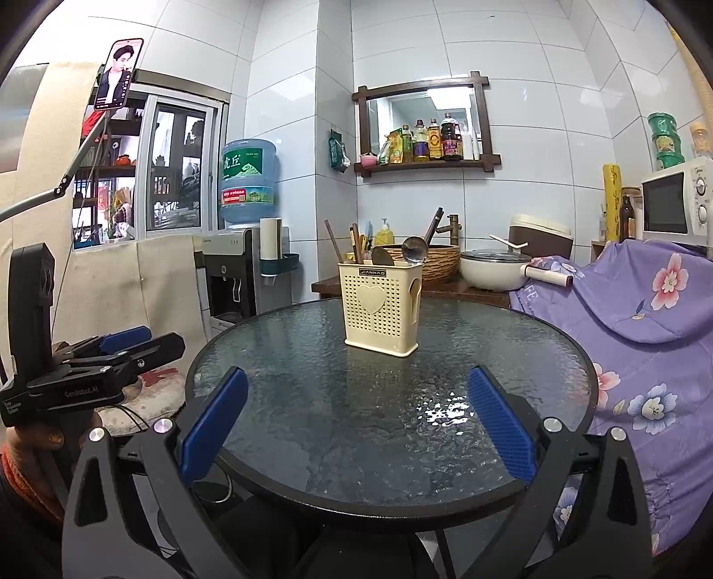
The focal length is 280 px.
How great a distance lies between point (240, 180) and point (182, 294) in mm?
587

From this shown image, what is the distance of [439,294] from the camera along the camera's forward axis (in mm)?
930

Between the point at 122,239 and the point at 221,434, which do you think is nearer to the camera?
the point at 221,434

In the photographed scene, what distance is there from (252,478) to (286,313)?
56.8 cm

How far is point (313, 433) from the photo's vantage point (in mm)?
273

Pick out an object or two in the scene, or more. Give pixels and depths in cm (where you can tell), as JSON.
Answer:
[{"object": "metal ladle", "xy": [415, 248], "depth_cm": 44.7}, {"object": "white pot", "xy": [490, 270], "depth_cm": 85.6}, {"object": "round glass table", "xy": [312, 356]}, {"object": "cream perforated utensil holder", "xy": [380, 307], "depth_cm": 46.6}]

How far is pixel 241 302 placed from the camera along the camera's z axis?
3.659 ft

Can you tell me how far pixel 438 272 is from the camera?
1.02 m

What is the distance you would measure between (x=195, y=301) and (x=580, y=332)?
1.53m

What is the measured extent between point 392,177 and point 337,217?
38.7 centimetres

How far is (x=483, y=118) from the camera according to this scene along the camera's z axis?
1.08 metres

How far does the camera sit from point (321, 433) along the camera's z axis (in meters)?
0.28

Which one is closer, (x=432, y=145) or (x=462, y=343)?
(x=462, y=343)

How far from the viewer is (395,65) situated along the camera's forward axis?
1224mm

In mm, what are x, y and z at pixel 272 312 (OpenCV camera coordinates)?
(-237, 72, 750)

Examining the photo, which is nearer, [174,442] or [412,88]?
[174,442]

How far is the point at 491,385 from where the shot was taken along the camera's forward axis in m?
0.10

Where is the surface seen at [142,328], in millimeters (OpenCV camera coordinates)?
(-218, 41, 216)
